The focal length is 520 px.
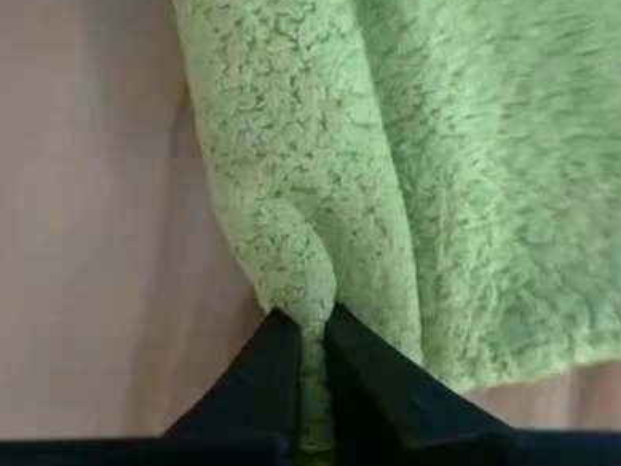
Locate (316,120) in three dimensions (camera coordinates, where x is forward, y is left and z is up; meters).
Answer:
(0.108, -0.001, 0.023)

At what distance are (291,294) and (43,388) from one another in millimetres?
58

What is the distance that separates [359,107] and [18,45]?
0.081 metres

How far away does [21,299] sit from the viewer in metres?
0.108

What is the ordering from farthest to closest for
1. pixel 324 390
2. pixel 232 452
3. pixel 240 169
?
pixel 240 169, pixel 324 390, pixel 232 452

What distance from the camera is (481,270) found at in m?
0.118

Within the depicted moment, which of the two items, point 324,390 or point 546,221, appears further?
point 546,221

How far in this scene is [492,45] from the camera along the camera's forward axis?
4.95 inches

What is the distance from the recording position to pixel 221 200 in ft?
0.352

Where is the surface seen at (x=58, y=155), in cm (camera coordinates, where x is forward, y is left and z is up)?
(11.3, 5.7, 1.8)

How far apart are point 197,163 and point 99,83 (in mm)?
30

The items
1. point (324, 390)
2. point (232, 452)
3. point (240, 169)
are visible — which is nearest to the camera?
point (232, 452)

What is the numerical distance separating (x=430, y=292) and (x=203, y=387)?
0.053 meters

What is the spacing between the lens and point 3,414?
0.104 metres

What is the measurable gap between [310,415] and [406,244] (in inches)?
1.61

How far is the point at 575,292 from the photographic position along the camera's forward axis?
12.0 centimetres

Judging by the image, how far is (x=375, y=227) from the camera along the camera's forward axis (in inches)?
4.27

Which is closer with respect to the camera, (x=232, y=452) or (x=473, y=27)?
(x=232, y=452)

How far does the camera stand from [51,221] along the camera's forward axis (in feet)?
0.362

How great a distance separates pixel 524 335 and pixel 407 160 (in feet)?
0.151

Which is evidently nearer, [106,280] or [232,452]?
[232,452]

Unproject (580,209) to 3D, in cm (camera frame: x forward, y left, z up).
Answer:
(12.3, -6.1, 0.5)

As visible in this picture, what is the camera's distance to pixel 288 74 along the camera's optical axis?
0.355 feet
